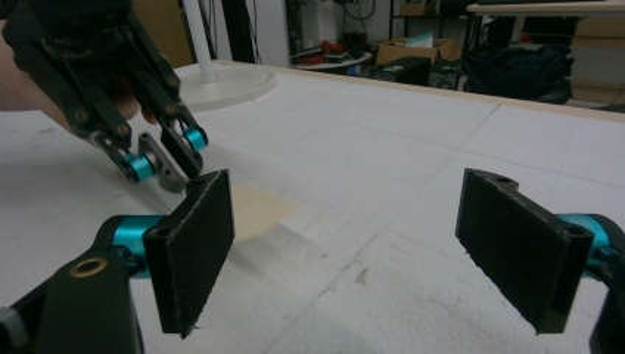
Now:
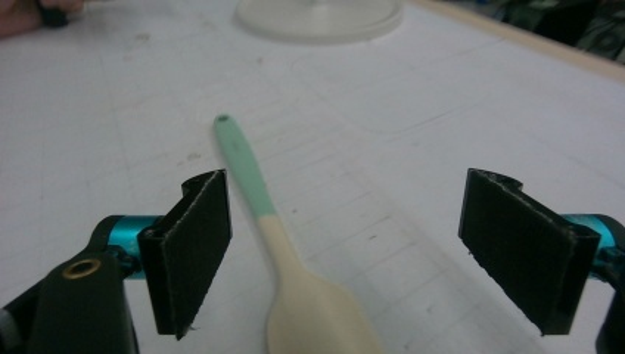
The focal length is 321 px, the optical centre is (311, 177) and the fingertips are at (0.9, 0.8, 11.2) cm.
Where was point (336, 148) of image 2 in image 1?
[238, 164]
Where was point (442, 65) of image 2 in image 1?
[310, 103]
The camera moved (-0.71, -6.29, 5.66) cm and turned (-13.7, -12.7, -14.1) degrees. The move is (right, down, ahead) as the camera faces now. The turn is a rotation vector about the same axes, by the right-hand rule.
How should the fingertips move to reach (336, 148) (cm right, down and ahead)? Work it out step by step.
Match in image 1: (238, 164)
Lens distortion: small
Corrected for the turn = (238, 164) rotated by (13.7, 12.7, 14.1) degrees = (323, 77)
Disparity in y = 77 − 148 = -71 px
Pixels from centre = 77 − 177 = -100 px
Depth = (focal length × move down − pixels from centre × move ahead) / disparity = (321 × (-6.29) − (-100) × 5.66) / (-71) = (-2019.09 − (-566)) / (-71) = -1453.09 / (-71) = 20.5 cm
Right of the camera = (x − centre x) × depth / focal length = (336 − 311) × 20.5 / 321 = 1.6 cm
Down from the camera = (y − centre y) × depth / focal length = (148 − 177) × 20.5 / 321 = -1.9 cm
Offset = (right, down, depth) − fingertips = (1.6, -1.9, 20.5) − (0.9, 0.8, 11.2) = (0.7, -2.7, 9.3) cm
Would closing now pinch that exact spot? no
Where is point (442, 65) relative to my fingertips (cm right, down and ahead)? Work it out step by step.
Match in image 1: (310, 103)
Lens distortion: small
Corrected for the turn = (310, 103) rotated by (13.7, 12.7, 14.1) degrees = (416, 24)
Disparity in y = 24 − 65 = -41 px
Pixels from centre = 24 − 177 = -153 px
Depth = (focal length × move down − pixels from centre × move ahead) / disparity = (321 × (-6.29) − (-153) × 5.66) / (-41) = (-2019.09 − (-865.98)) / (-41) = -1153.11 / (-41) = 28.1 cm
Right of the camera ≈ 11.6 cm
Down from the camera ≈ -9.8 cm
Offset = (right, down, depth) − fingertips = (11.6, -9.8, 28.1) − (0.9, 0.8, 11.2) = (10.7, -10.6, 16.9) cm
Would closing now pinch that exact spot? no
